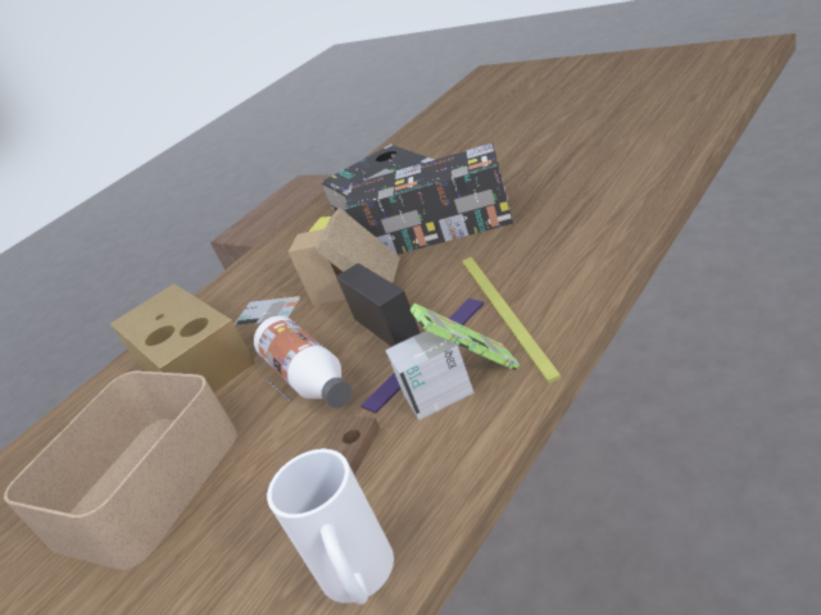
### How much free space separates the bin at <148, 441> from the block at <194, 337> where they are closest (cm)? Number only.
1.5

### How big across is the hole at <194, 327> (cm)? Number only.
3.8

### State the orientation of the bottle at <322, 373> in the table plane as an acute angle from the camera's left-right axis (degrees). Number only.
56

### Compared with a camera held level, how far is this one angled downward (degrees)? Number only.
32

